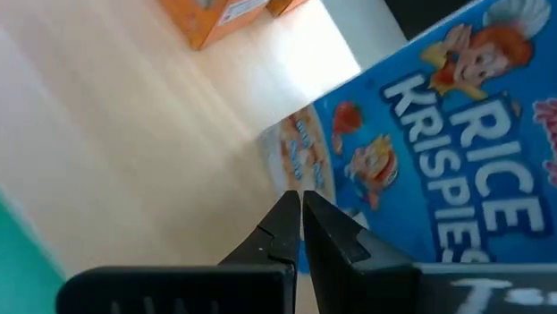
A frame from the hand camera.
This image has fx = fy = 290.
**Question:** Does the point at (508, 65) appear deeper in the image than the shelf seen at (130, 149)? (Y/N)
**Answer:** N

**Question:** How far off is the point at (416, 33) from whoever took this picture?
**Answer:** About 211 centimeters

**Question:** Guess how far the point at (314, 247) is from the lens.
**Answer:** About 8 centimeters

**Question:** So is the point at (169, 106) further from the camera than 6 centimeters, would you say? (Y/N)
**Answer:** Y

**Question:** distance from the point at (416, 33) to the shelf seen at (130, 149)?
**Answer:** About 243 centimeters

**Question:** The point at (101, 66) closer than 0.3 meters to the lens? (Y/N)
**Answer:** Y

